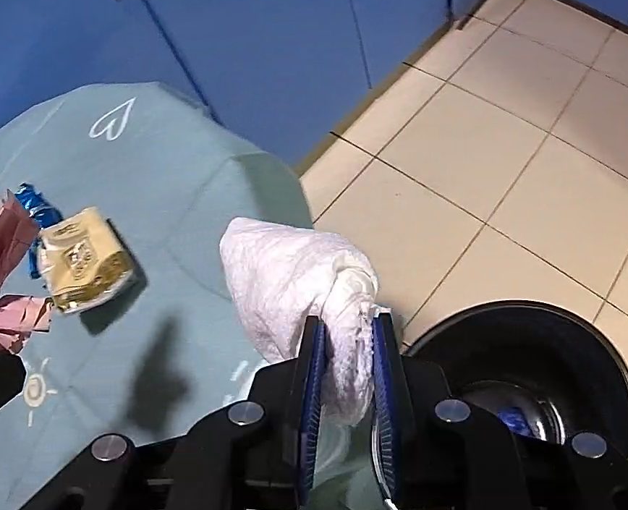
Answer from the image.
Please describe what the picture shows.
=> A black gripper holds a crumpled white tissue between a pale blue-green surface with wrappers on it and a round black bin on a beige tiled floor.
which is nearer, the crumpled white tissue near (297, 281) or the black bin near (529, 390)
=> the crumpled white tissue
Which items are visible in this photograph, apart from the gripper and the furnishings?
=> Crumpled white tissue, gold, blue and pink wrappers, black bin
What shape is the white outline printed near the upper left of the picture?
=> The white outline is in the shape of a heart.
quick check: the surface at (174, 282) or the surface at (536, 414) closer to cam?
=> the surface at (174, 282)
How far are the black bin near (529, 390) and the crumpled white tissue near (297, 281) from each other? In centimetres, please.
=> roughly 46.7 cm
